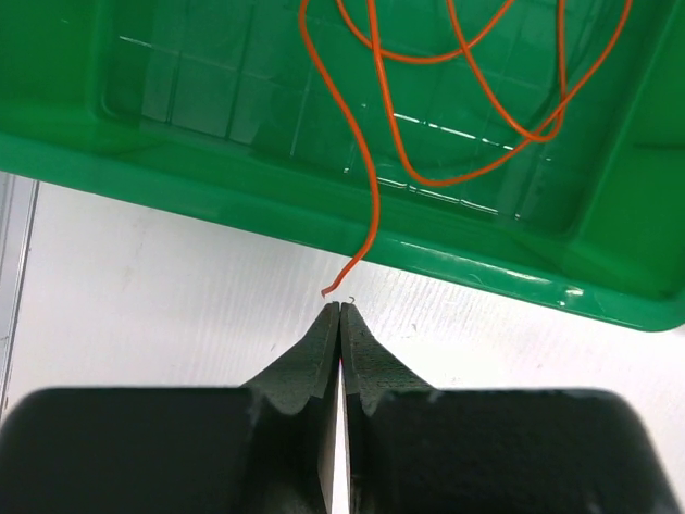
<question>What depth does the camera see the shallow green plastic tray @ (146, 160) at?</question>
<answer>13.3 cm.</answer>
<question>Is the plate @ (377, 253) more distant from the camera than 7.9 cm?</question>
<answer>Not in view.</answer>
